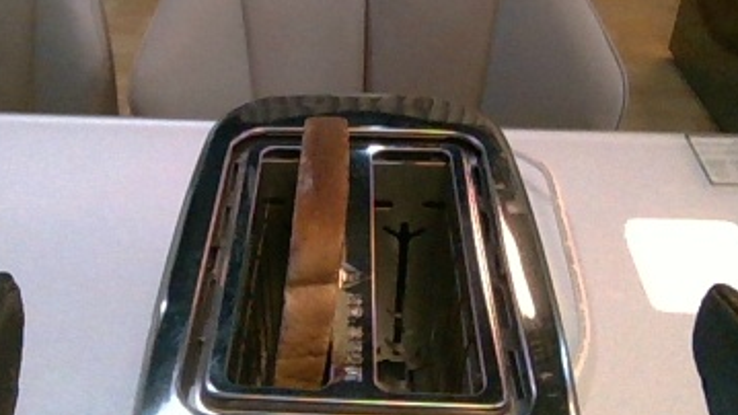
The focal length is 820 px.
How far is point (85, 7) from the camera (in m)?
0.885
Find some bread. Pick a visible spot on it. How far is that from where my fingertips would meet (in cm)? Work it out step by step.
Where the fingertips would meet: pixel (353, 307), depth: about 10.0 cm
Bread: pixel (315, 263), depth: about 28.7 cm
Ahead = object depth - fingertip depth = 28.7 - 10.0 = 18.7 cm
Right of the fingertips: about 0.1 cm
Down from the fingertips: about 2.7 cm
Straight-line distance = sqrt(ahead^2 + right^2 + down^2) = sqrt(18.7^2 + 0.1^2 + 2.7^2) = 18.9 cm
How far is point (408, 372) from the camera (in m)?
0.439
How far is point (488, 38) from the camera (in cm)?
88.0
